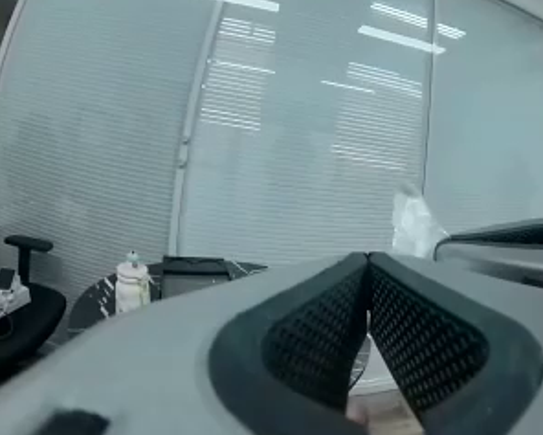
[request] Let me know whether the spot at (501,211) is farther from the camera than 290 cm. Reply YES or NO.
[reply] NO
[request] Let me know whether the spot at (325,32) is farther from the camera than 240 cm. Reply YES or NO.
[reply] NO
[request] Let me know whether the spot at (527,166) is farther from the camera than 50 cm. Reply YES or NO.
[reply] YES
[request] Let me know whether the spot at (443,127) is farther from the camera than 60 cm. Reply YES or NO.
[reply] YES
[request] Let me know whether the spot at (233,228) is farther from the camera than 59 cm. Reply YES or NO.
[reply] YES
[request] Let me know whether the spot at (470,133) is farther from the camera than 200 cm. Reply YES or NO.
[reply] NO
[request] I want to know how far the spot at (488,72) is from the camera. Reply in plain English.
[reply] I'd estimate 103.4 cm.
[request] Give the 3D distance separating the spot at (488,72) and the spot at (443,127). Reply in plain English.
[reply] I get 48.1 cm.
